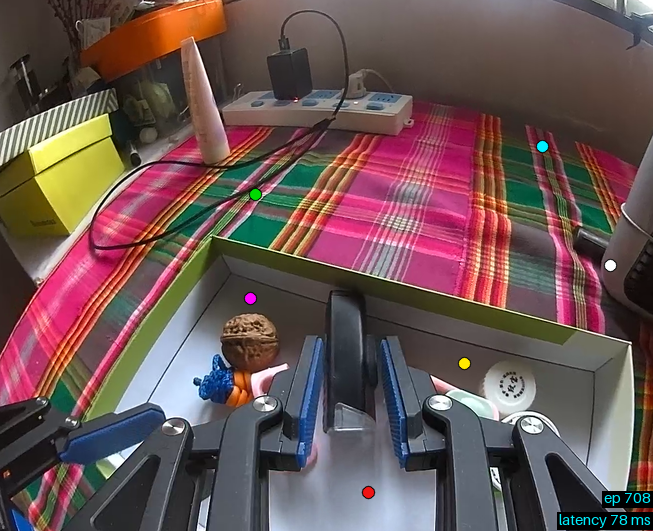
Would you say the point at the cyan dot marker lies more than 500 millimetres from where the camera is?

Nope

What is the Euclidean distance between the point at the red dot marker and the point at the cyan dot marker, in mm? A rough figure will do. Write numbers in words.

Three hundred seventy-eight millimetres

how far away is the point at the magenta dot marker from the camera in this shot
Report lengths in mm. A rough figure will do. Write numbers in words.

One hundred eighty-four millimetres

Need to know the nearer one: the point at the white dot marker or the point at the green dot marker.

The point at the white dot marker

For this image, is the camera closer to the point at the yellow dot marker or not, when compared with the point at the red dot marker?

Nope

